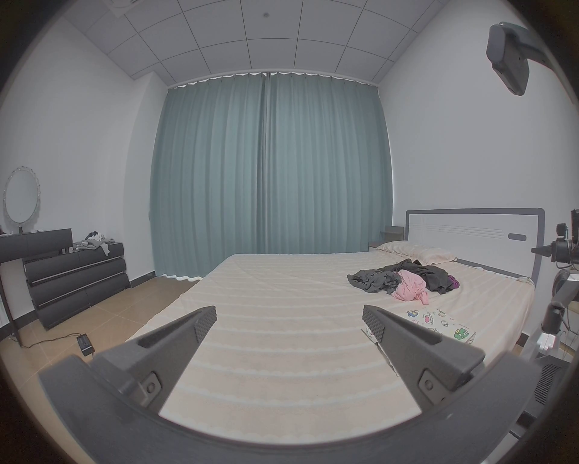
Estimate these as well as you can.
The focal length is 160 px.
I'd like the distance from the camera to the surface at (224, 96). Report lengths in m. 1.629m.
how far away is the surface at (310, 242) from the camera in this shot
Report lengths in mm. 1863mm.
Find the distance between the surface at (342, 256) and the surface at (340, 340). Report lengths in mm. 1092mm.
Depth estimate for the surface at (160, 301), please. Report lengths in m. 1.201m.
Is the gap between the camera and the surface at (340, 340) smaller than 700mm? Yes.
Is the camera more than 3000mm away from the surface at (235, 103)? No.
